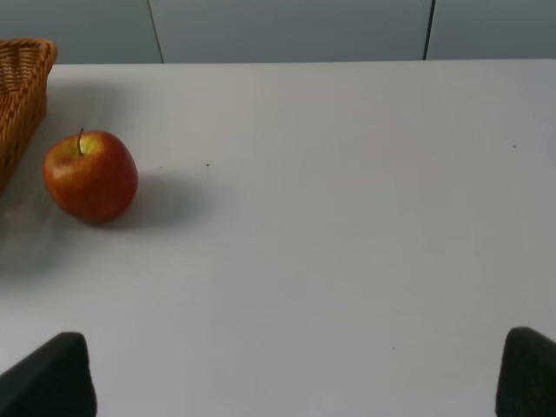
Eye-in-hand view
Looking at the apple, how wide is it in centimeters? 7.8 cm
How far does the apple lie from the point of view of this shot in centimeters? 47.0 cm
